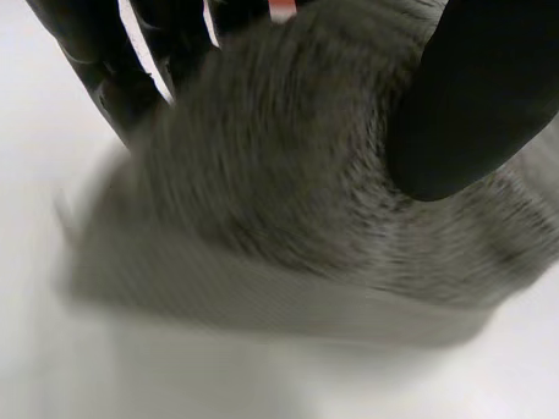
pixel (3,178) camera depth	0.295 metres
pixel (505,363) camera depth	0.175 metres
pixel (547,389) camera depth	0.169 metres
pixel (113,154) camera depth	0.286 metres
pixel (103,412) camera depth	0.192 metres
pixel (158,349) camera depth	0.204 metres
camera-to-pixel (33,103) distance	0.338 metres
